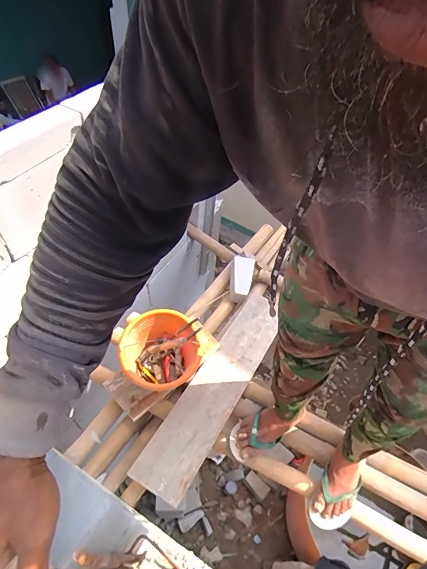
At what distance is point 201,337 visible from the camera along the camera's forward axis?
1.304 meters

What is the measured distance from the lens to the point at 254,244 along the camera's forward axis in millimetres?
1786

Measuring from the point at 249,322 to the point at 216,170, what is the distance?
1.100 meters

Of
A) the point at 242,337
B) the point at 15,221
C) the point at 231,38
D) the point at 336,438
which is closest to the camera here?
the point at 231,38

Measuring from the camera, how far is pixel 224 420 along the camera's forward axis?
114.9 cm

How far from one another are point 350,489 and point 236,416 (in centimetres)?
39.4

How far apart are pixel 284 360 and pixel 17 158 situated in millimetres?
794

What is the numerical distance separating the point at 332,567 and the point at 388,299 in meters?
2.097

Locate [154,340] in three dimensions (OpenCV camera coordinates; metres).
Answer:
(-0.202, 0.192, 1.208)

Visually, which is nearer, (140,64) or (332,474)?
(140,64)

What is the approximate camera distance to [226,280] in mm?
1629

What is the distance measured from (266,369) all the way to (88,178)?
1105 mm

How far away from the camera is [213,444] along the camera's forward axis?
43.60 inches

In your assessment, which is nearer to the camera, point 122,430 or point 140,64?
point 140,64

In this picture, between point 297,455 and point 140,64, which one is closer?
point 140,64

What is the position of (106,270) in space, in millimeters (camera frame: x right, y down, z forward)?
(-107, -14, 348)

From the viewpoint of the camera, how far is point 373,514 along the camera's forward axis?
1.037 meters

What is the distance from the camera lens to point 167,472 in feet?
3.349

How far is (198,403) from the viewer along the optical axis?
1161 mm

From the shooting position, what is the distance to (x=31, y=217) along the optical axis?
2.860ft

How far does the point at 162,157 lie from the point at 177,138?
2.0 cm

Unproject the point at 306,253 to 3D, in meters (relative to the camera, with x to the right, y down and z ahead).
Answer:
(0.173, -0.058, 0.650)

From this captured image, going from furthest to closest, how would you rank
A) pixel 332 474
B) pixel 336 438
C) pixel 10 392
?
pixel 336 438 > pixel 332 474 > pixel 10 392
